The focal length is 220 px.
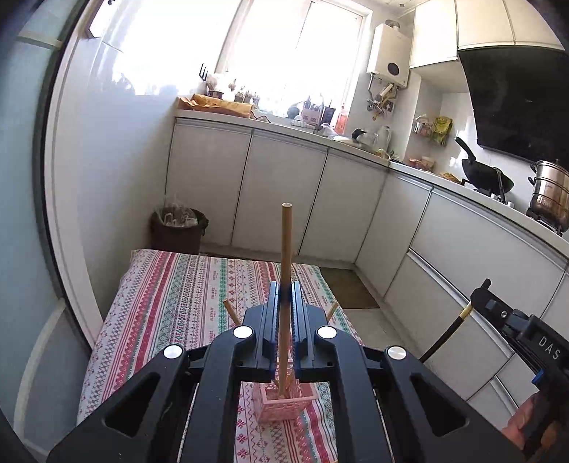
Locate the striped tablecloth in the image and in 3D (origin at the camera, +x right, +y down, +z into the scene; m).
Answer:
(170, 287), at (-0.283, 0.138, 0.495)

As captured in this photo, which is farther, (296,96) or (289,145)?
(296,96)

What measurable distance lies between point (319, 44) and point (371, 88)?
576 mm

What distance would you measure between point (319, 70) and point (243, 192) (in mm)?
1255

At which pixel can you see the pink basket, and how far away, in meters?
(283, 404), 0.235 meters

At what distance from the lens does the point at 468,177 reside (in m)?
0.812

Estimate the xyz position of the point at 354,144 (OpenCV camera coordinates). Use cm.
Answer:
(41.7, -51.9, 122.7)

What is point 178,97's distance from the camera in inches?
33.30

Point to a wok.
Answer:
(483, 172)

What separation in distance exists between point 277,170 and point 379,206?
0.638 metres

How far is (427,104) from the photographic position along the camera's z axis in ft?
4.113

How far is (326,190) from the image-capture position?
1.187 meters

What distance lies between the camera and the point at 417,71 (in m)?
1.120

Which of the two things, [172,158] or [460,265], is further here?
[172,158]

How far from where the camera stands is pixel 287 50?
4.461ft

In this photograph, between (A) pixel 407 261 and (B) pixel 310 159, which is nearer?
(A) pixel 407 261

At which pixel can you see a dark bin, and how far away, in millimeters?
[179,229], 859 millimeters

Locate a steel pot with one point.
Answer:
(552, 194)

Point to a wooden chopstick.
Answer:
(286,251)

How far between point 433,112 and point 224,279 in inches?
72.07

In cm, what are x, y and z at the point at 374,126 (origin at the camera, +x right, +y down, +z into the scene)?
(72.2, -84.6, 157.0)

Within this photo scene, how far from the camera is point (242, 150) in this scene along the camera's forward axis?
102.7cm

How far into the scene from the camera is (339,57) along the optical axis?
141.1cm
